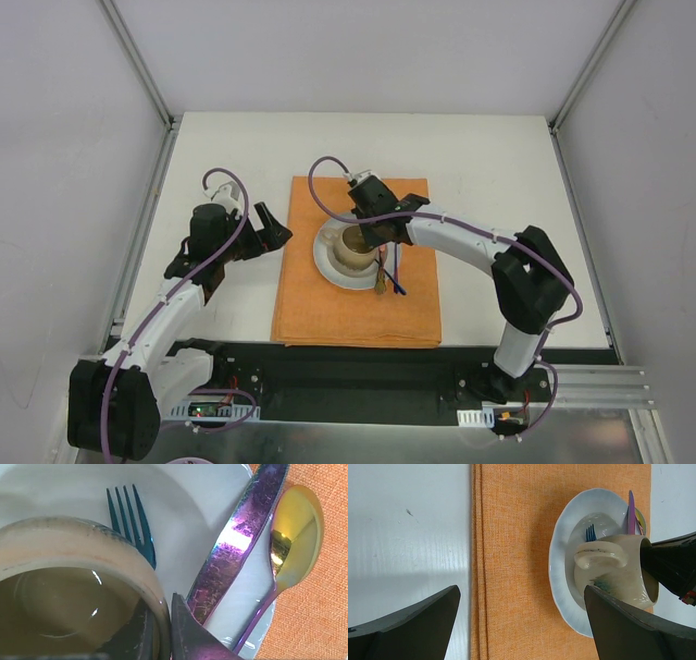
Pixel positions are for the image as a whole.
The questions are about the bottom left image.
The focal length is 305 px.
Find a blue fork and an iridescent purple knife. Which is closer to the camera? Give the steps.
Blue fork: pixel (134, 523), depth ≈ 17.4 cm
Iridescent purple knife: pixel (243, 530), depth ≈ 15.3 cm
Comparison: 15.3 < 17.4
Closer to the camera: iridescent purple knife
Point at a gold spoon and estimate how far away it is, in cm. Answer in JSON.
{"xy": [297, 538], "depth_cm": 15.8}
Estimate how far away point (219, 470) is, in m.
0.149
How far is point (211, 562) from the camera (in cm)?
15.8
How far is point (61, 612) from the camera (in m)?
0.163
